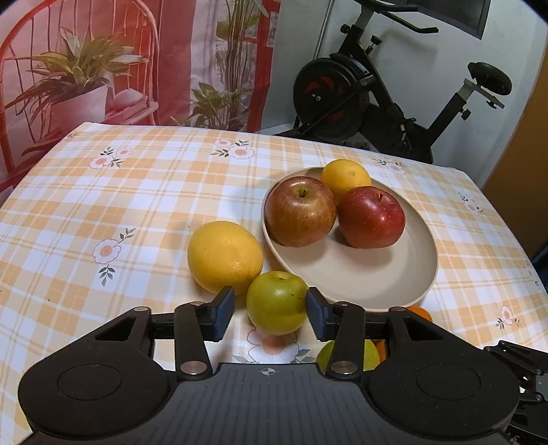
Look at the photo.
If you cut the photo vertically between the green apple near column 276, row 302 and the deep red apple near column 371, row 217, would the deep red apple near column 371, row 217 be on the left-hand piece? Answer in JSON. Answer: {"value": "no"}
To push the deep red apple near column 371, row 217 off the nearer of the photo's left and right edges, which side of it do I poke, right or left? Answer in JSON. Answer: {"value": "left"}
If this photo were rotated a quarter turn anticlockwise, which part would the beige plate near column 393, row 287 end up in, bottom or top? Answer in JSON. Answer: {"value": "top"}
